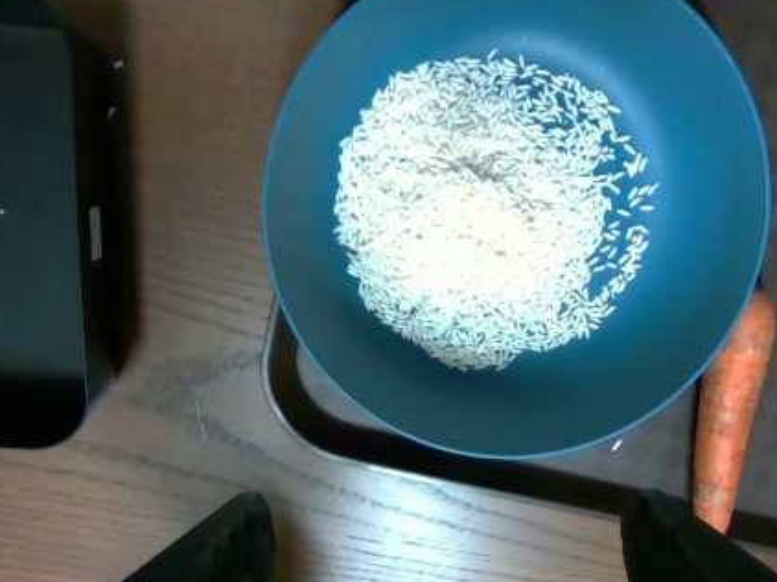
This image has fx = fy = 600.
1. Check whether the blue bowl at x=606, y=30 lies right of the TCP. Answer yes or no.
Yes
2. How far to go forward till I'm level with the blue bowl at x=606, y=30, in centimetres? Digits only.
20.7
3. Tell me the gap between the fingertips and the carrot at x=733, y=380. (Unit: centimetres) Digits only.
22.8
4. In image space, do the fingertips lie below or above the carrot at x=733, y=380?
Below
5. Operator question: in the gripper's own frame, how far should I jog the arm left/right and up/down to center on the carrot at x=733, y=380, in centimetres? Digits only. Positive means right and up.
13.3, -8.1
